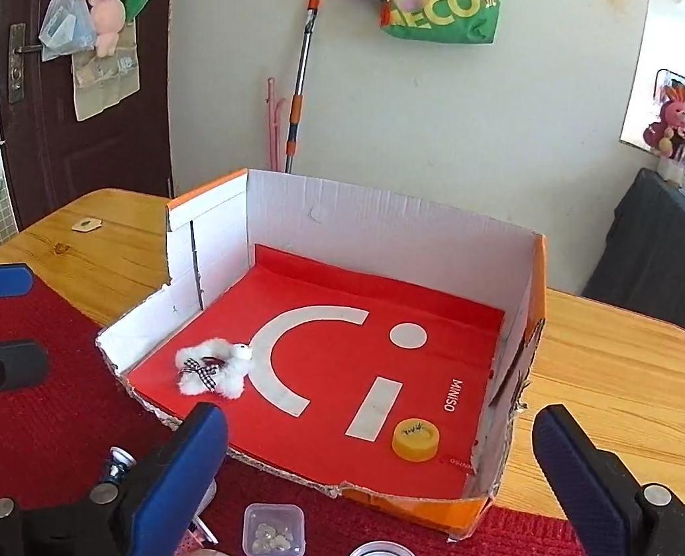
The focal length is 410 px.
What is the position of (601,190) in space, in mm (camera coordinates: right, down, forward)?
(823, -294, 1104)

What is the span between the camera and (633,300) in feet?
2.905

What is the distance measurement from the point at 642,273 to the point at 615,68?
0.626 metres

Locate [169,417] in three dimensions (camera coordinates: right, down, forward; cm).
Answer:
(-10.4, 8.1, 21.7)

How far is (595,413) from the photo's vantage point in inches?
11.07

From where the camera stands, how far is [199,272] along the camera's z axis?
35.3cm

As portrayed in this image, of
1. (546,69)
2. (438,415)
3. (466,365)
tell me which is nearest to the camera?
(438,415)

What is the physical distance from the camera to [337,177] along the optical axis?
1.458 m

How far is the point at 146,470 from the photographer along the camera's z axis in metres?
0.074

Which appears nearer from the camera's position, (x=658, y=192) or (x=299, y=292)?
(x=299, y=292)

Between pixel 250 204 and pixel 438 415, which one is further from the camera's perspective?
pixel 250 204

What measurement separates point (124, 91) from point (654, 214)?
1834 millimetres

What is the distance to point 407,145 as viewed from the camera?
4.271ft

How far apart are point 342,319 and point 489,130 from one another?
1054 mm

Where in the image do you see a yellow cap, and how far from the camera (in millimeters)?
(416, 439), 237 millimeters

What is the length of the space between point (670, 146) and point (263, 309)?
1208mm

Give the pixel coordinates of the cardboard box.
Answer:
(527, 297)

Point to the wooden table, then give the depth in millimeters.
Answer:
[633,376], 316 millimeters

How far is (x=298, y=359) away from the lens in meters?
0.322

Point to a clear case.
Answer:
(273,530)

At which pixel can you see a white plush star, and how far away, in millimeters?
(214,370), 273 millimeters

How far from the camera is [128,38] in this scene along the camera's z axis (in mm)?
1198
